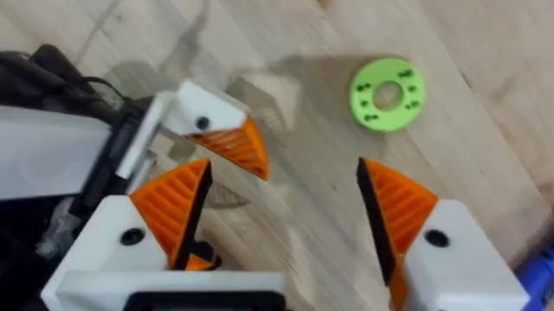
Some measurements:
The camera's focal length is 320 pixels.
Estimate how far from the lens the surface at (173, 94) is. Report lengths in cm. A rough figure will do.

23 cm.

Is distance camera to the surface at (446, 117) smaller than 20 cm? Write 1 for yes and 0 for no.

0

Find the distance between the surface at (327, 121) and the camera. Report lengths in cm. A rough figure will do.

41 cm.

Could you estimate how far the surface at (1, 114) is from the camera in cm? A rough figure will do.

18 cm.

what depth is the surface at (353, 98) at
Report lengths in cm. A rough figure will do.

38 cm.

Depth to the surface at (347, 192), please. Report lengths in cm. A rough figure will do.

44 cm.

